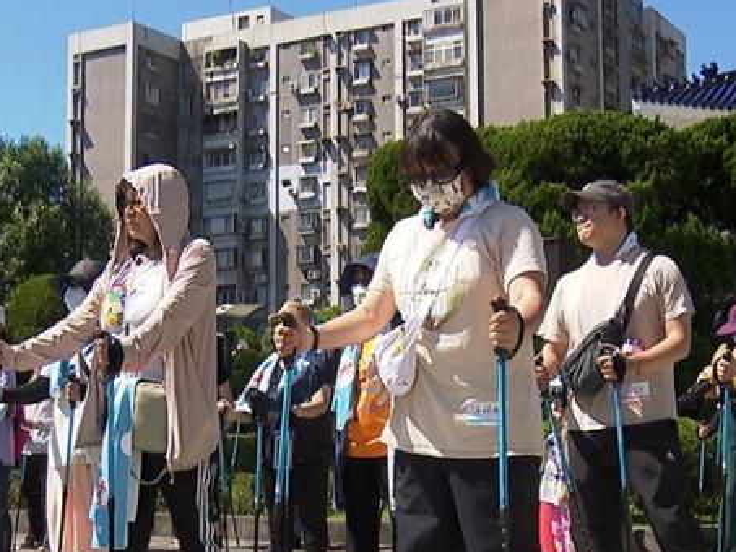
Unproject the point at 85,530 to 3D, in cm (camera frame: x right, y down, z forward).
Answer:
(-129, 116, 601)

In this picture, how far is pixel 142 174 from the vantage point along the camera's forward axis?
18.3 feet

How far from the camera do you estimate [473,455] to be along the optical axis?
14.3ft

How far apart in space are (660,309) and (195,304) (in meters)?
2.13

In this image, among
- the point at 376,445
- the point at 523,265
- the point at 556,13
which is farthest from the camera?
the point at 556,13

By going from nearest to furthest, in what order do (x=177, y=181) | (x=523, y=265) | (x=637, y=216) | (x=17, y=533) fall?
(x=523, y=265) < (x=177, y=181) < (x=17, y=533) < (x=637, y=216)

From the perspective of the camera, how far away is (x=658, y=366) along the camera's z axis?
19.0ft

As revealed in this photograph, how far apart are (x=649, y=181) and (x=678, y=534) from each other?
16204 millimetres

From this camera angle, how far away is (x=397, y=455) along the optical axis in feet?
15.1

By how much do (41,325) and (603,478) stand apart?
70.4ft

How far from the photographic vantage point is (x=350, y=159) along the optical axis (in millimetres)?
79992

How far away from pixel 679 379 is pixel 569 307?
13.8m

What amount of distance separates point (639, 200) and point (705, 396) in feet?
41.0

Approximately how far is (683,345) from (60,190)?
53596mm

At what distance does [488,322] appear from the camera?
445 cm

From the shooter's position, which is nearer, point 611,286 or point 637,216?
point 611,286

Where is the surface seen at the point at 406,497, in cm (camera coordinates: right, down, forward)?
(13, 75, 450)

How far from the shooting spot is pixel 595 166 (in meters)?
21.7

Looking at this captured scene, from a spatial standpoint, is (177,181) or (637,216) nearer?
(177,181)

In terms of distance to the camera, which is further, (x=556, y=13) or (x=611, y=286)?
(x=556, y=13)

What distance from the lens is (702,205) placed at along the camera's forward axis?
22.5 metres

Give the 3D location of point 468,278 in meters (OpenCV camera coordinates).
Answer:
(0.33, 0.01, 4.46)

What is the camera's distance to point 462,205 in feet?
15.1
